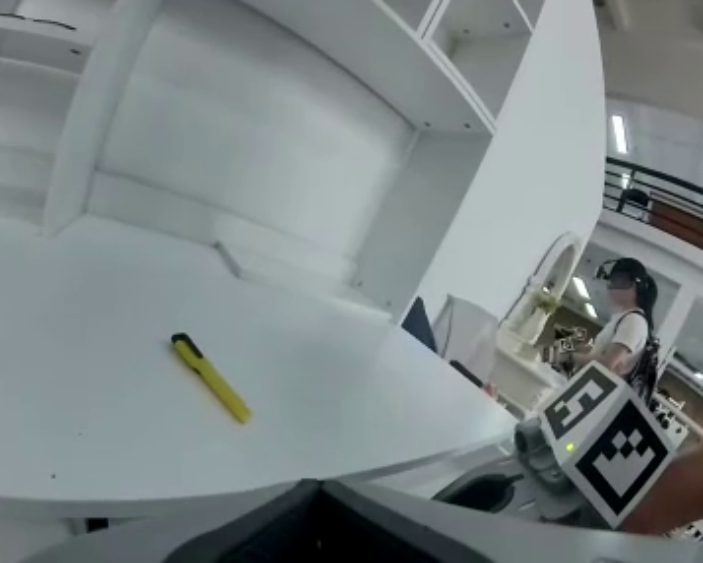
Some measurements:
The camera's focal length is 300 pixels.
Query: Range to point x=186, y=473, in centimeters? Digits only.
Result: 11.5
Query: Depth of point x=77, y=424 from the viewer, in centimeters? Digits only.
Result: 10.4
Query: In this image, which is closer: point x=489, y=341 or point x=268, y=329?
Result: point x=268, y=329
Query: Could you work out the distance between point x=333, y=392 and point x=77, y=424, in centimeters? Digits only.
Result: 21.3
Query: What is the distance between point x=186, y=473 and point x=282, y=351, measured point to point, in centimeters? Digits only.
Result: 19.0
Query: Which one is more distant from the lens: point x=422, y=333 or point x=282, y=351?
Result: point x=422, y=333
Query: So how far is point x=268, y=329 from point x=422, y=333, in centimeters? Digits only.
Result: 87.4
